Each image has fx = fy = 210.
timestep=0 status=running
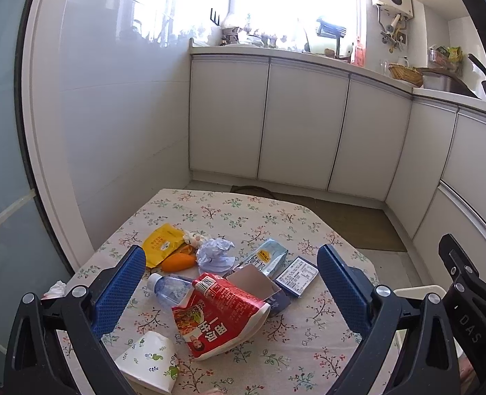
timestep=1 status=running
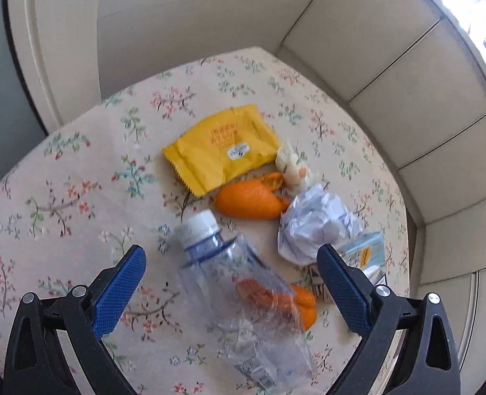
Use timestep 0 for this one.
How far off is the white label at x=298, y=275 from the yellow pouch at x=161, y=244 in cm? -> 27.6 centimetres
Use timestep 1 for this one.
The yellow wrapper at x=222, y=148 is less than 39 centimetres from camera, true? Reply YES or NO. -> YES
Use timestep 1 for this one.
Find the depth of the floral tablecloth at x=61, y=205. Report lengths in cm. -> 13.0 centimetres
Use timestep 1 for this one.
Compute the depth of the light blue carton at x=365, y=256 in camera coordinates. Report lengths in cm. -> 21.9 centimetres
